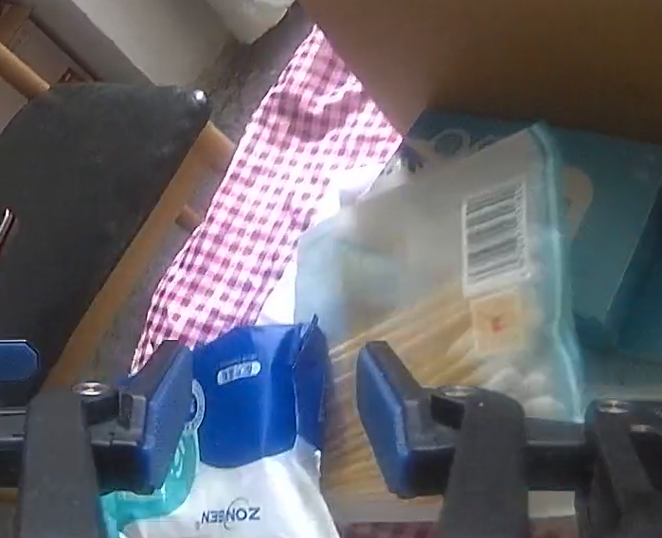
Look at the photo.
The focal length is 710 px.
- From where the camera sits, does the spot at (372, 81) lie nearer than the spot at (617, 163)? Yes or no?
- No.
- Depth ordering question: the spot at (420, 18) in front of the spot at (128, 457) relative to the camera? Yes or no?
- No.
- Along the viewing direction, how far away is the spot at (232, 510)?
- 25 cm.
